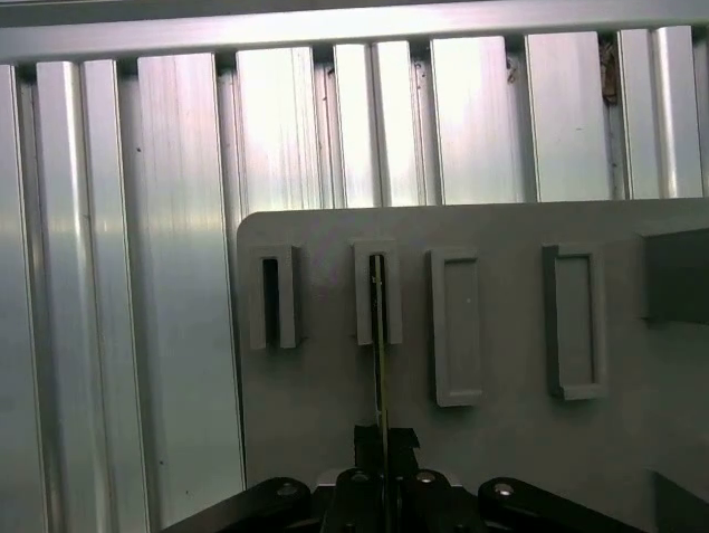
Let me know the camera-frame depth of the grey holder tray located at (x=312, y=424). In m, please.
The grey holder tray located at (x=312, y=424) is at a depth of 0.170 m.

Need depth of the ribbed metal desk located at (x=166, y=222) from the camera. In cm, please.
The estimated depth of the ribbed metal desk located at (x=166, y=222) from the camera is 17.8 cm.

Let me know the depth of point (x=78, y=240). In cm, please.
From the viewpoint of this photo, point (x=78, y=240) is 17.7 cm away.

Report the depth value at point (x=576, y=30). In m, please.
Along the camera's viewing axis, point (x=576, y=30) is 0.186 m out.

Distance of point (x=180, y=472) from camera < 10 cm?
no

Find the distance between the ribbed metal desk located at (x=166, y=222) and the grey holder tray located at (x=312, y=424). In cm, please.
The segment joining the ribbed metal desk located at (x=166, y=222) and the grey holder tray located at (x=312, y=424) has a length of 9.9 cm.

